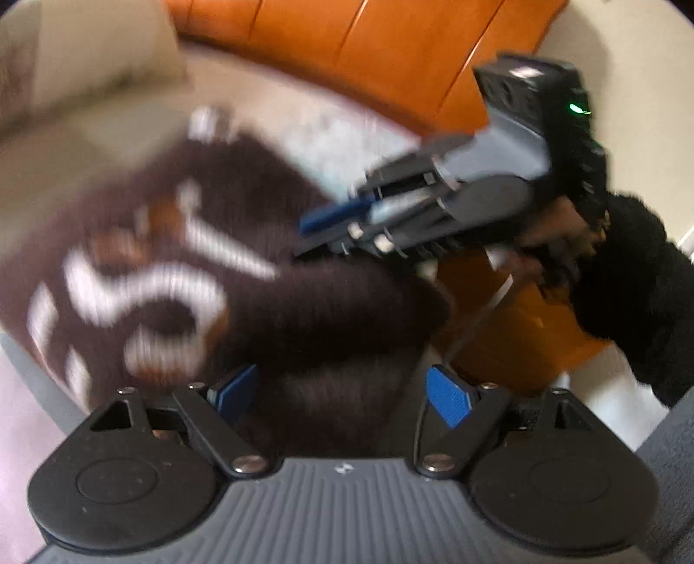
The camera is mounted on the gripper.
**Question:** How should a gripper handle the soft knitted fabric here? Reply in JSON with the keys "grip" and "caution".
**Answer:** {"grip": "pinch a fold of the fabric gently but firmly between the fingertips", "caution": "move slowly and avoid snagging or stretching the knit"}

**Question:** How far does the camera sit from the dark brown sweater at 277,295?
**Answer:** ~7.2 inches

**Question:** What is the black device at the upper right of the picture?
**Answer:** It is a hand-held gripper with a small green light on it.

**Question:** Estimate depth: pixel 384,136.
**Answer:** ~21.8 inches

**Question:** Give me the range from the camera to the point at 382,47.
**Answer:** ~21.0 inches

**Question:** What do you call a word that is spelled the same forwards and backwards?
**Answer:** It is called a palindrome.

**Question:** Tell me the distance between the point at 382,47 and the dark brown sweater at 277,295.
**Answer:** ~25.3 inches

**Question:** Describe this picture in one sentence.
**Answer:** A dark brown knitted garment with a cream pattern is held up by a black hand-held gripper on the right, with another gripper's black and blue fingers along the bottom edge and orange-brown panelling behind.

